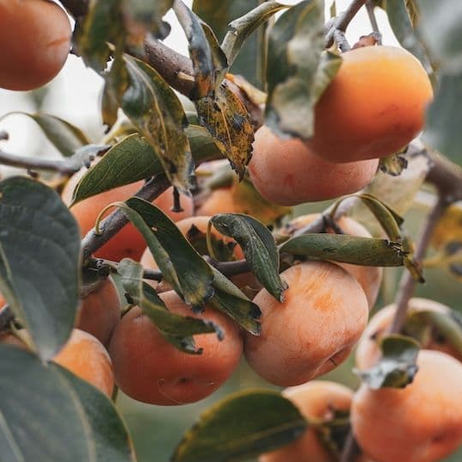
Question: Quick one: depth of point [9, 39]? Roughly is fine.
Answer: 586 mm

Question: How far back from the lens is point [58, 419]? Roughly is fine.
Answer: 521 mm

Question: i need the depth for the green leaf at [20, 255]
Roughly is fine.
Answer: 554 mm

